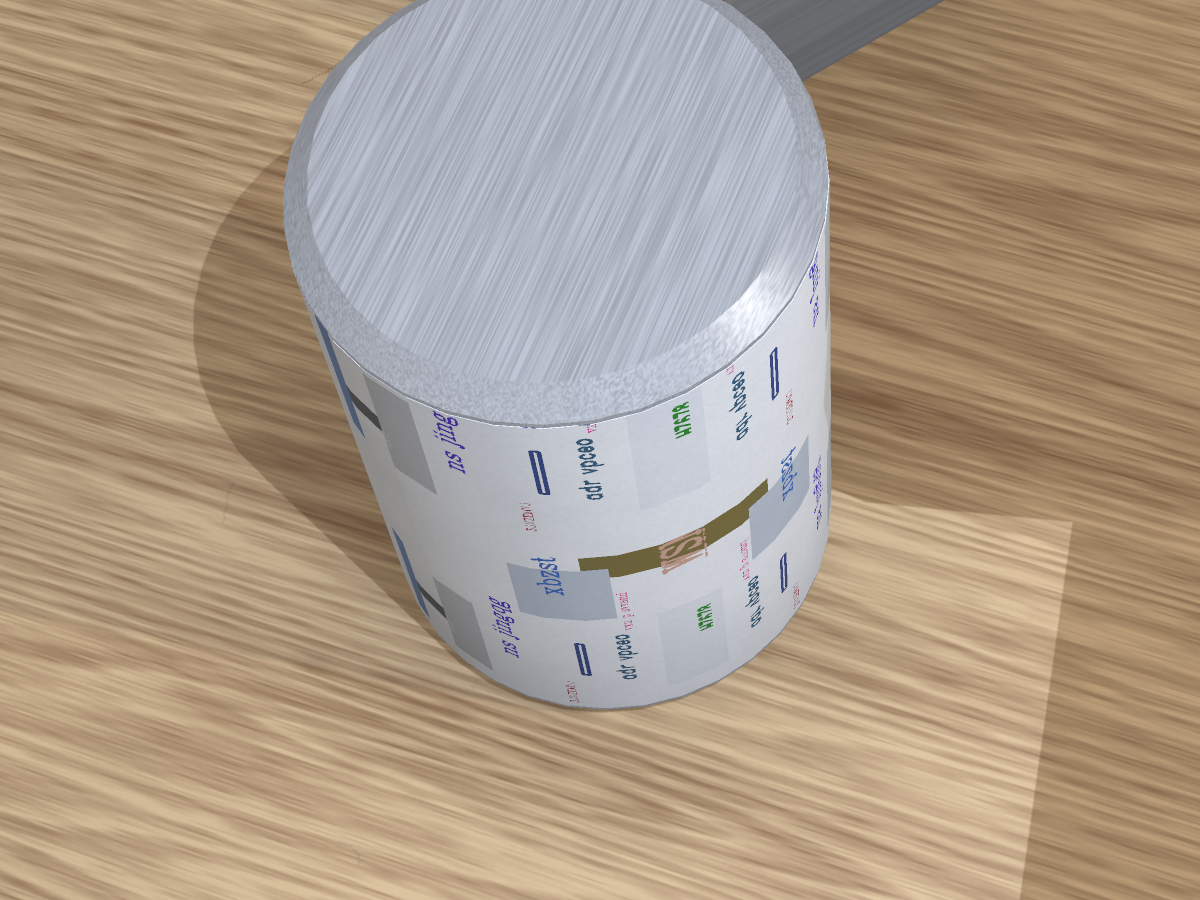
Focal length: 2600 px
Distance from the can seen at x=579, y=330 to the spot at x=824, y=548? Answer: around 0.110 metres
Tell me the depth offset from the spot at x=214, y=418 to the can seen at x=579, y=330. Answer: around -0.125 metres
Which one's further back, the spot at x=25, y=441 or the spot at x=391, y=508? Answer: the spot at x=25, y=441
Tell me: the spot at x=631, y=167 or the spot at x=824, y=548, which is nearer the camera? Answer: the spot at x=631, y=167
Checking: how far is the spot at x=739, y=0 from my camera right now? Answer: around 0.448 metres
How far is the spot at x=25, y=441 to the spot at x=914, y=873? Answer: around 0.174 metres
